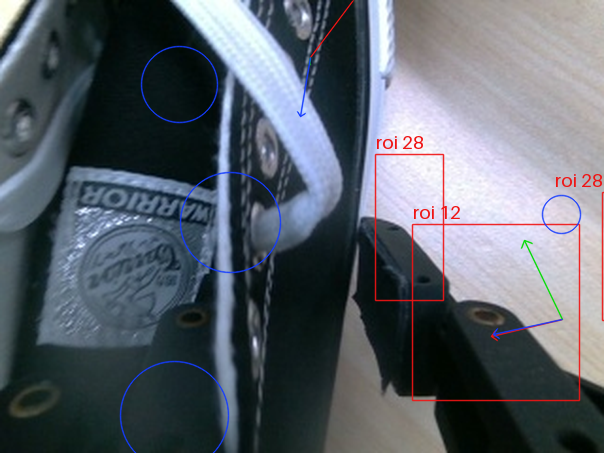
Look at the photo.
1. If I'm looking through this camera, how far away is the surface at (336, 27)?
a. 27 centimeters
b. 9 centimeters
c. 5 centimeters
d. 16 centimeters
b
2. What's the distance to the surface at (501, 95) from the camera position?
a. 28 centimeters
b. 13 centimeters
b
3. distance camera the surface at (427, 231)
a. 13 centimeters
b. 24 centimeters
a
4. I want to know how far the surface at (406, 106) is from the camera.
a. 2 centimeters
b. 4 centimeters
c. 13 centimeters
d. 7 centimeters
c
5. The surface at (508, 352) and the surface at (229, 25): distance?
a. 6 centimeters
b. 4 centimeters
a
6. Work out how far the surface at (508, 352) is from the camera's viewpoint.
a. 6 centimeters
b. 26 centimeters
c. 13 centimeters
a
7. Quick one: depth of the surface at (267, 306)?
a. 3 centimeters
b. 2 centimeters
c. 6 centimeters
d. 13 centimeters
c
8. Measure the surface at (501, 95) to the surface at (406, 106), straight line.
3 centimeters
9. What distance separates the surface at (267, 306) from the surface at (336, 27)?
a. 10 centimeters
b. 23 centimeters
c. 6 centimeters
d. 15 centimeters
c
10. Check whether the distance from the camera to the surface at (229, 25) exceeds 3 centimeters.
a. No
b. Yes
b
